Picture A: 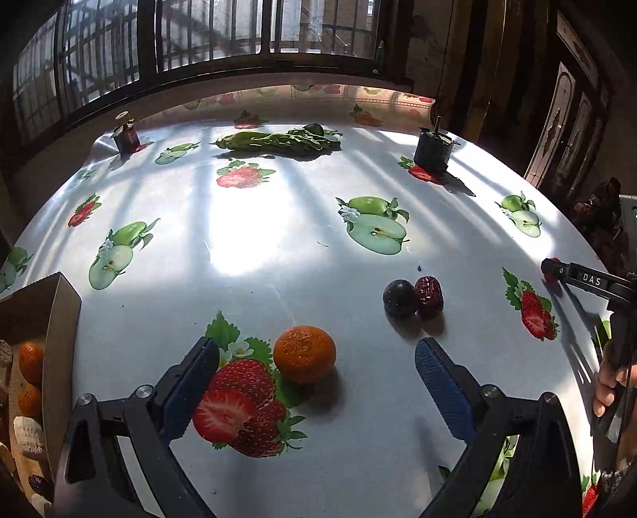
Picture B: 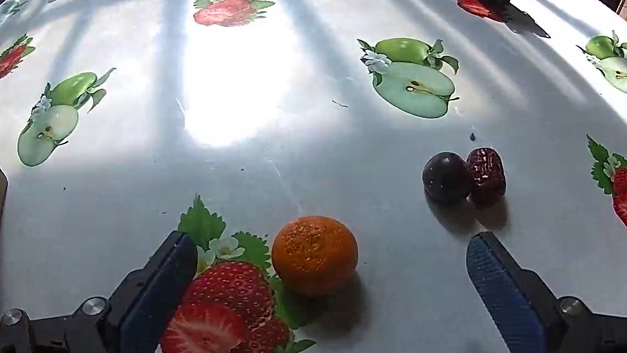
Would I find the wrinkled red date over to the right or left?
Right.
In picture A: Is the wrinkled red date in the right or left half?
Right.
